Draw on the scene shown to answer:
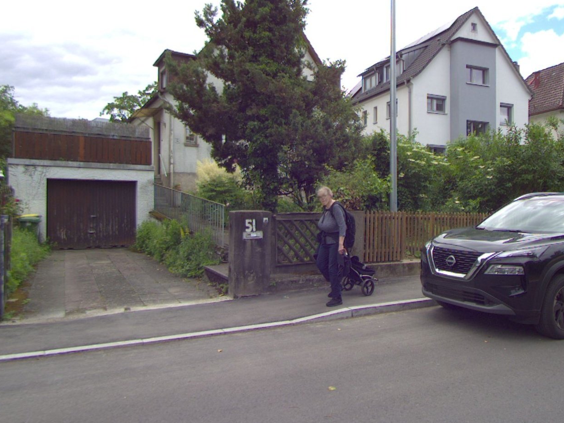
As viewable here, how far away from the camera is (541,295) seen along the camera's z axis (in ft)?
16.2

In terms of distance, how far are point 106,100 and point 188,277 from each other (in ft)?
98.5

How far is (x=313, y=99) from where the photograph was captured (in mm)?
10367

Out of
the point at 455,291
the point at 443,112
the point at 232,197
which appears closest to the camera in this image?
the point at 455,291

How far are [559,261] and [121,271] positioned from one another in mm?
7528

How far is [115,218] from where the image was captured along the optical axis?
14.1 metres

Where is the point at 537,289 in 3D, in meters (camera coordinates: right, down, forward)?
(2.89, 0.85, 4.98)

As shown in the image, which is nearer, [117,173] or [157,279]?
[157,279]

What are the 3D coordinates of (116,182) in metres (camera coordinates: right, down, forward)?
(-5.13, -0.86, 14.17)

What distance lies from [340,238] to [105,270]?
5.39 m

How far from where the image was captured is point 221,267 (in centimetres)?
794

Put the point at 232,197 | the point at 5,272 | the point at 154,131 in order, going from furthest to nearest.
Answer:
the point at 154,131 → the point at 232,197 → the point at 5,272

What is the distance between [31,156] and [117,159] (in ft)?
7.33

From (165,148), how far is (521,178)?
1243cm

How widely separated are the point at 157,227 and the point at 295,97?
522cm

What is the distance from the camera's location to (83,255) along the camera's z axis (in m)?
11.6

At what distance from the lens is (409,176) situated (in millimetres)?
10820

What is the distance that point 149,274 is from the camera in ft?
29.5

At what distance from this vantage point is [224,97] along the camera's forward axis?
9.74m

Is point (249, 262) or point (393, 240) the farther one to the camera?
point (393, 240)

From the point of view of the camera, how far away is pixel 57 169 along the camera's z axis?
13109 millimetres

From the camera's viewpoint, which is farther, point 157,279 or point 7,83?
point 7,83

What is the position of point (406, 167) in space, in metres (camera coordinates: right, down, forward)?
(3.01, -1.02, 10.72)
